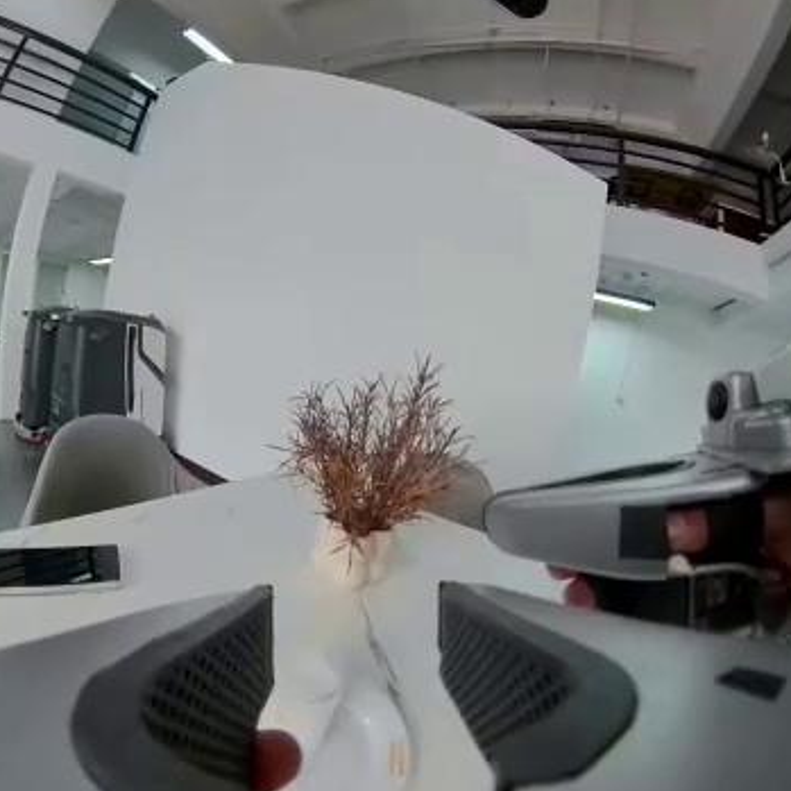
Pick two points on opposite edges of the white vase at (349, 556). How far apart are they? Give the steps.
Real span ≈ 9.6 cm
Opposite edges: (314, 550), (388, 563)
Span in pixels = √((388 − 314)² + (563 − 550)²) = 75 px
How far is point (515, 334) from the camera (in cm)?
134.4
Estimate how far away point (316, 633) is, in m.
0.324
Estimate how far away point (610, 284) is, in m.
3.152
